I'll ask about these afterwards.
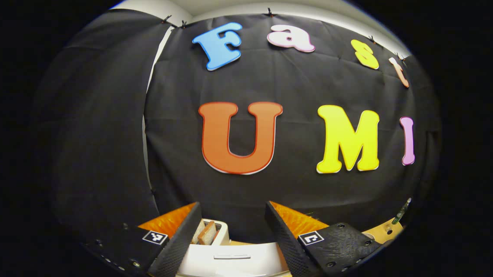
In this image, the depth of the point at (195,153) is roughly 49.8 cm.
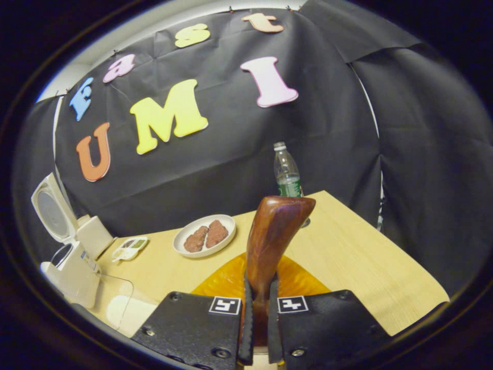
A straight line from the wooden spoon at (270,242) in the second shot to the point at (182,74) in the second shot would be 84.7 cm long.
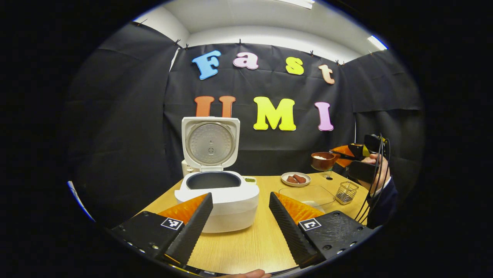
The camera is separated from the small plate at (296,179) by 68.9 cm.
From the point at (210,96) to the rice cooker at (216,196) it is 83.3 cm.
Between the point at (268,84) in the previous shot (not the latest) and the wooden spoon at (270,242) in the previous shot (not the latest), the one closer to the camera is the wooden spoon at (270,242) in the previous shot (not the latest).
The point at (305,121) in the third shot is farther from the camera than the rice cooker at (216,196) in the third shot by 62.7 cm.
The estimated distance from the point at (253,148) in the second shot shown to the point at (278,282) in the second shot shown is 58.3 cm.
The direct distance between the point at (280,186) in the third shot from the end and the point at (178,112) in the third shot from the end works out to 51.5 cm.
